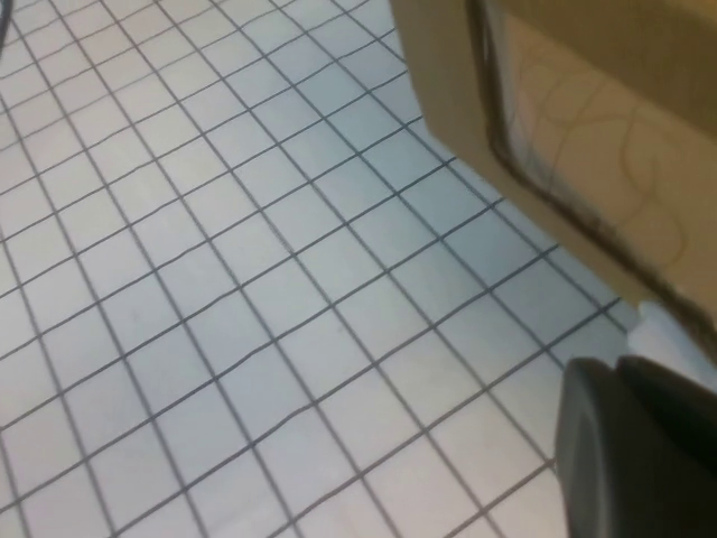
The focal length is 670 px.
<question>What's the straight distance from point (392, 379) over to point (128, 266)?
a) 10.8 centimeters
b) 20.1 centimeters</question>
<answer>b) 20.1 centimeters</answer>
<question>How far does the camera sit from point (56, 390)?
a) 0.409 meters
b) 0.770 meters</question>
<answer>a) 0.409 meters</answer>
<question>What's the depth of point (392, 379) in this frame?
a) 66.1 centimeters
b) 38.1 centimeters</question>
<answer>b) 38.1 centimeters</answer>
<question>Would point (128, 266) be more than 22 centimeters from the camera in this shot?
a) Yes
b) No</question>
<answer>a) Yes</answer>
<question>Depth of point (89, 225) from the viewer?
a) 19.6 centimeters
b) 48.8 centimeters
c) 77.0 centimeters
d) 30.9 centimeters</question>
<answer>b) 48.8 centimeters</answer>
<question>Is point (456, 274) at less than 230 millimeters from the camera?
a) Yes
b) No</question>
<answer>b) No</answer>
